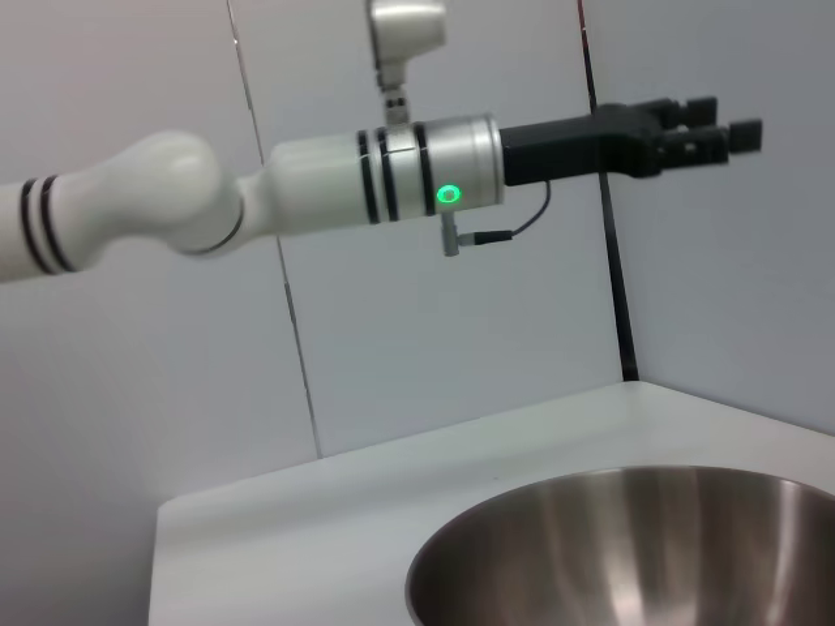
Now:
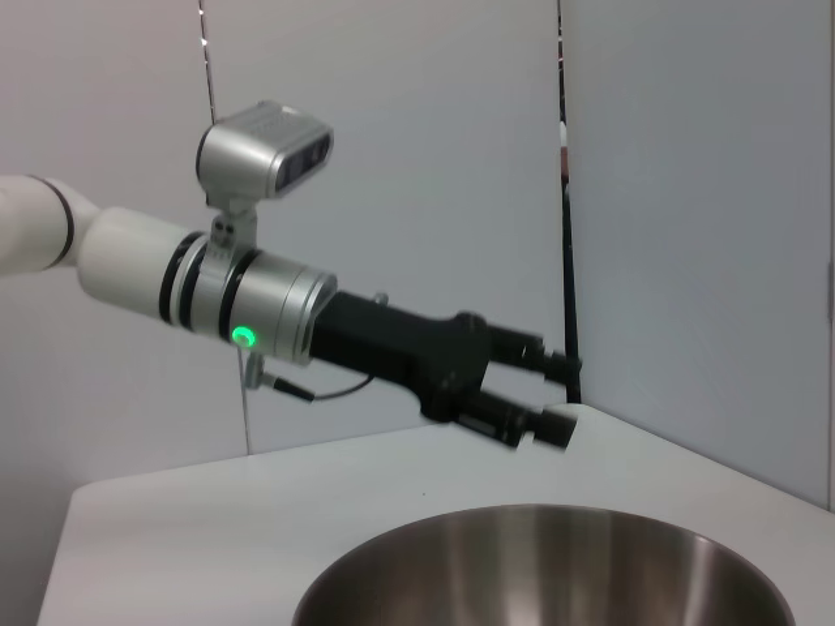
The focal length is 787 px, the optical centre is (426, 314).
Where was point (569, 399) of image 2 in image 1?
[626, 377]
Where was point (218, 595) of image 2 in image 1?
[319, 585]
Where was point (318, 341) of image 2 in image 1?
moved
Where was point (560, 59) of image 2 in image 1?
[584, 44]
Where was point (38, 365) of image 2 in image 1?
[117, 388]
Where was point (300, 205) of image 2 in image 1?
hidden
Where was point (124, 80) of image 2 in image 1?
[173, 109]
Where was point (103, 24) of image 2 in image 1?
[148, 57]
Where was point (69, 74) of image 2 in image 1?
[121, 109]
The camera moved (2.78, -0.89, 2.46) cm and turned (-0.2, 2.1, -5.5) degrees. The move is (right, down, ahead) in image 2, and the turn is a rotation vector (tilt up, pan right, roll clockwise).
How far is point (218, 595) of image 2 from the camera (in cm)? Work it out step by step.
In image 1: (319, 585)
Lens distortion: small
With the camera's turn undone = (319, 585) rotated by (0.2, -2.1, 5.5) degrees = (264, 571)
Parallax in x = 264 - 218 = 46 px
Pixels from centre = 264 - 426 = -162 px
Depth = (focal length * move right - pixels from centre * move ahead) / parallax = (787 * 2.78 - (-162) * 2.46) / 46 = (2187.86 - (-398.52)) / 46 = 2586.38 / 46 = 56.2 cm
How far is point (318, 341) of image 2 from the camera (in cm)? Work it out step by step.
In image 1: it moved, so can't triangulate
Depth ~ 44.6 cm
